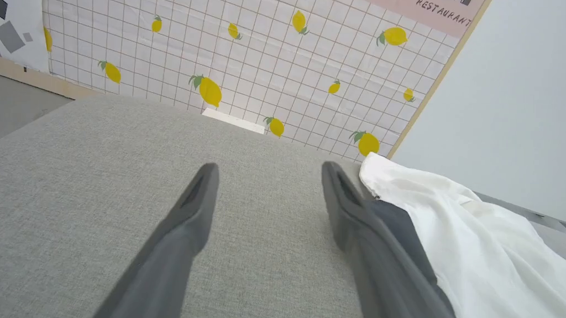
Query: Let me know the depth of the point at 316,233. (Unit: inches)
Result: 10.9
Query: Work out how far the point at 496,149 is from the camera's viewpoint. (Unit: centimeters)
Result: 122.3
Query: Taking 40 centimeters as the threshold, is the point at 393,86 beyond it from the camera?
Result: Yep.
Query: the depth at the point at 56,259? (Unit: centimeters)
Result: 17.3
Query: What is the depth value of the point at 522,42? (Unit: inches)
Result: 39.3
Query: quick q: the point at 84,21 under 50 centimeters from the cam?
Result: Nope.
